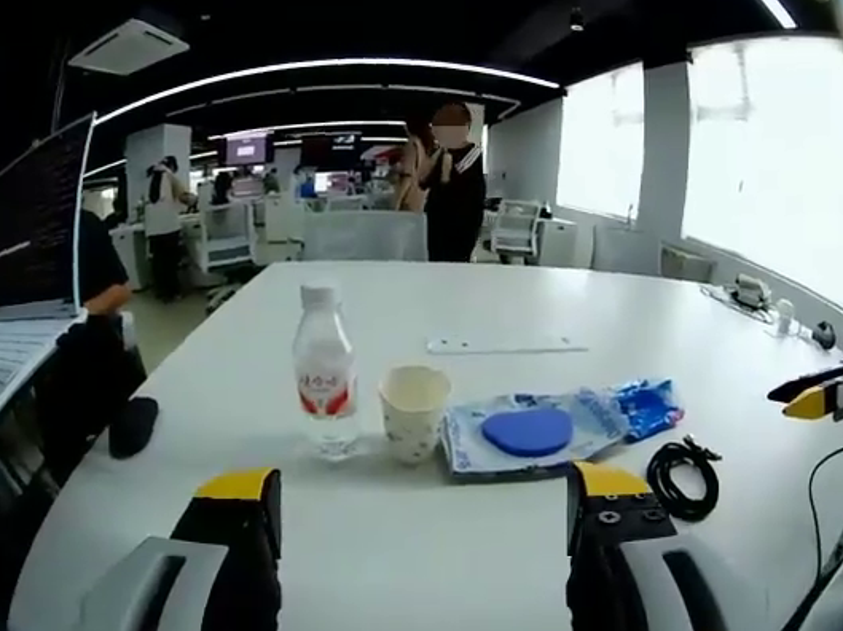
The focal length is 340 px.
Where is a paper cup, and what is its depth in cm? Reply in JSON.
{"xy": [413, 413], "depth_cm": 28.3}
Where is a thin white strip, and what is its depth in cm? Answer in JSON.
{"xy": [509, 346], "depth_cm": 57.0}
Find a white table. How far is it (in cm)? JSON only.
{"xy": [431, 582], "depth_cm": 19.8}
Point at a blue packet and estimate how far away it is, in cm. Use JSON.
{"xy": [646, 407], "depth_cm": 38.4}
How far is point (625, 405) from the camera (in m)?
0.38
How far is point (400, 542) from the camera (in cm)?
23.2
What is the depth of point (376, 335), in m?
0.58
